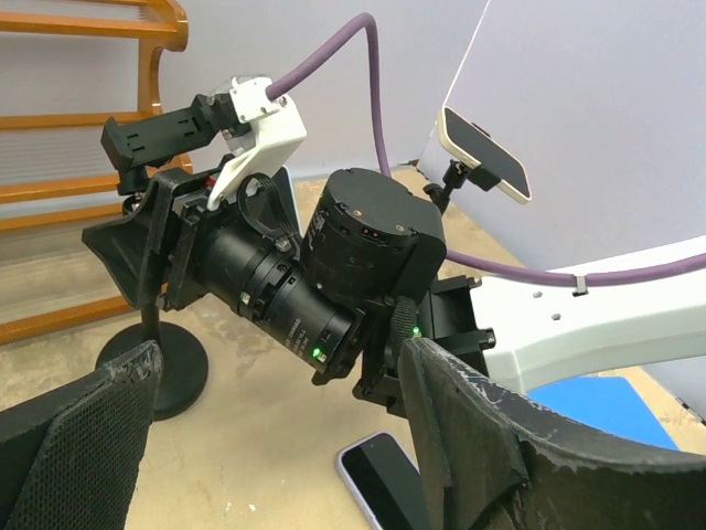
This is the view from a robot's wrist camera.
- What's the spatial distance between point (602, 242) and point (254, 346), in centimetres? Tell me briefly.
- The Euclidean distance from point (602, 242) to point (254, 346) measures 60.5 centimetres.
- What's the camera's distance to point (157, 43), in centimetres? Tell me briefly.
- From the viewpoint of this photo, point (157, 43) is 44.6 centimetres away.
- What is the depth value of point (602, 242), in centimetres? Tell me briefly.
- From the viewpoint of this photo, point (602, 242) is 81.6 centimetres away.
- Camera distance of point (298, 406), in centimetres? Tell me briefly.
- Point (298, 406) sits 51.3 centimetres from the camera.
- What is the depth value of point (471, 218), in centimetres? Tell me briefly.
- Measured from the camera, point (471, 218) is 101.5 centimetres away.
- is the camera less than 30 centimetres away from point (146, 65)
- Nope
